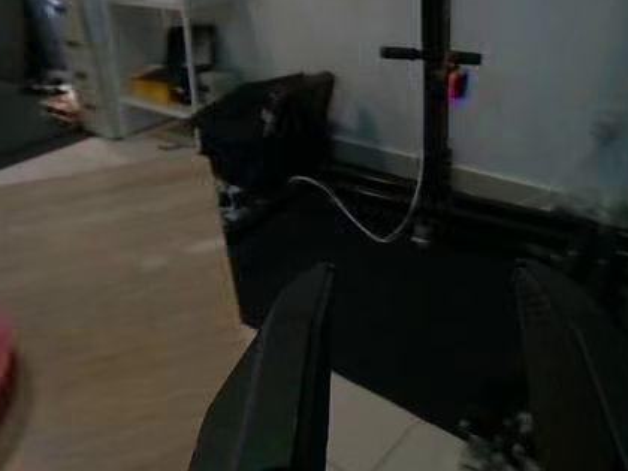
**Tell which is farther away: pixel column 570, row 340 or pixel column 133, row 455. Use a full sentence.**
When pixel column 570, row 340 and pixel column 133, row 455 are compared by camera distance, the farther is pixel column 133, row 455.

**Depth reading at pixel column 66, row 202? Roughly is fine. Use a full sentence.**
The range from the camera to pixel column 66, row 202 is 57 centimeters.

**Tell me the distance between the camera and pixel column 546, row 320. Roughly is fine. Tell me briefly.**
Pixel column 546, row 320 sits 9 centimeters from the camera.

**How far back from the lens is pixel column 33, row 207? Roughly is fine. Use a full sentence.**
Measured from the camera, pixel column 33, row 207 is 57 centimeters away.

**depth of pixel column 62, row 310
Roughly is fine. Use a full sentence.**
The camera sees pixel column 62, row 310 at a depth of 44 centimeters.

**What is the true 3D distance from pixel column 133, row 455 to pixel column 66, row 202? Roughly is fine. Use a full sentence.**
The estimated distance from pixel column 66, row 202 to pixel column 133, row 455 is 31 centimeters.

**Pixel column 33, row 207 and pixel column 207, row 467: distance? Roughly is fine. Use a full sentence.**
The distance of pixel column 33, row 207 from pixel column 207, row 467 is about 55 centimeters.

